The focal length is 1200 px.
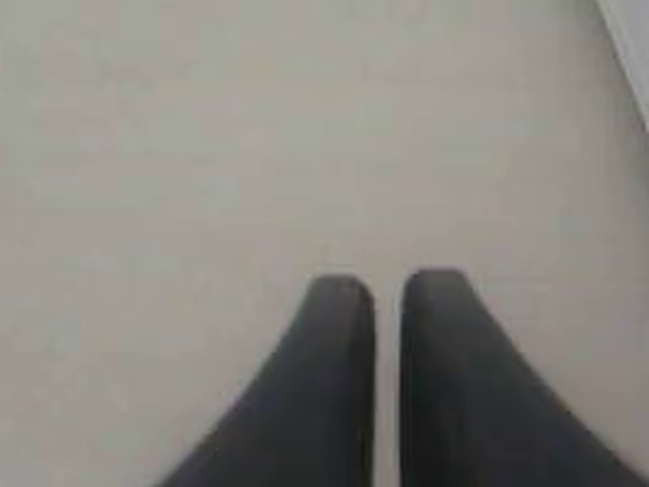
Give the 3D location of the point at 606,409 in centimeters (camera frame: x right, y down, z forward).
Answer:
(6.2, 3.6, 26.8)

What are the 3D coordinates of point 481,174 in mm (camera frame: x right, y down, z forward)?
(43, -19, 333)

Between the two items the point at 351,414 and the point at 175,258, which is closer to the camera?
the point at 351,414

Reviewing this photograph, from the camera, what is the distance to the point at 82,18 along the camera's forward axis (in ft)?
1.291

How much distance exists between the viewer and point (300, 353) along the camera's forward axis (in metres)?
0.099

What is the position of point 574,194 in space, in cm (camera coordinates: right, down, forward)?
(6.8, -1.3, 32.8)

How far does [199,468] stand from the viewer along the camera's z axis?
82 millimetres

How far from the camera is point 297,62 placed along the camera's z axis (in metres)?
0.377

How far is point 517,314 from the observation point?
0.952 feet

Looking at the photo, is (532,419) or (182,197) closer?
(532,419)

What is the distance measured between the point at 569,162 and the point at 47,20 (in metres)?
0.175

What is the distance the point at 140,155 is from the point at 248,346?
8.0cm

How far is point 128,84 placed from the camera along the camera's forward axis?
1.192 ft

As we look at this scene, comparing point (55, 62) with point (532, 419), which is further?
point (55, 62)

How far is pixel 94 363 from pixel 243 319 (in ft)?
0.114

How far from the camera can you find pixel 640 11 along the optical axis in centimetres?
35.0

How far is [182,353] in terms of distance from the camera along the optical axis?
0.912 feet

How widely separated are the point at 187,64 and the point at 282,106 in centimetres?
3.7

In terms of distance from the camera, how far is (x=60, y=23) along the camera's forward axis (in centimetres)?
39.0

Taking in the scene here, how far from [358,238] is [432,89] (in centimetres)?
7.7

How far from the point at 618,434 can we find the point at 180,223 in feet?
0.397
